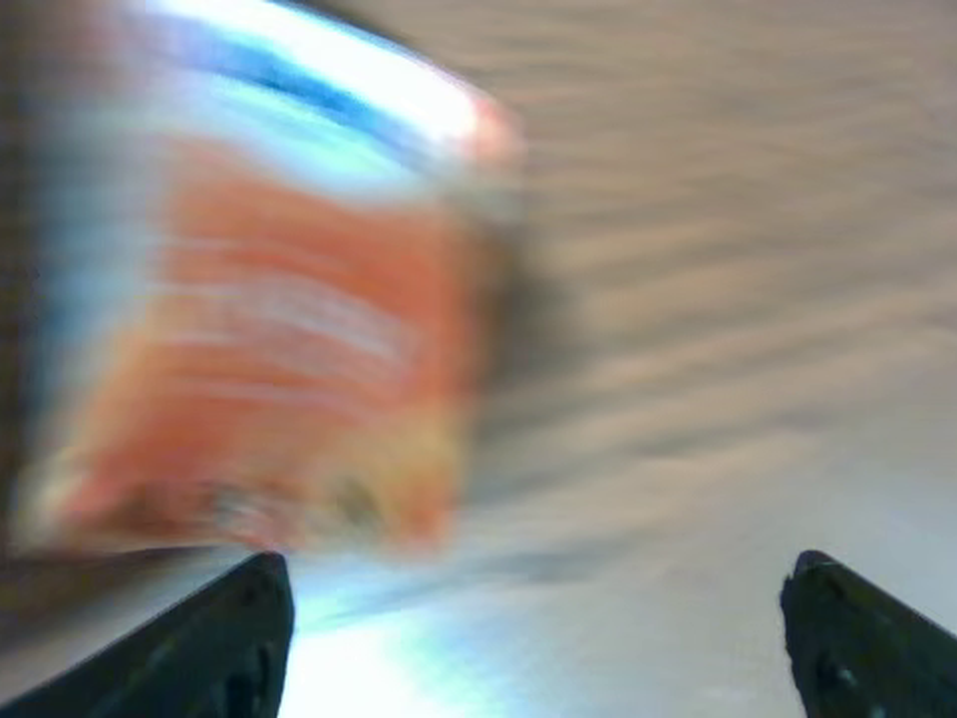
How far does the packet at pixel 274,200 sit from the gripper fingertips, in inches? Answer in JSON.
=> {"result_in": 3.0}
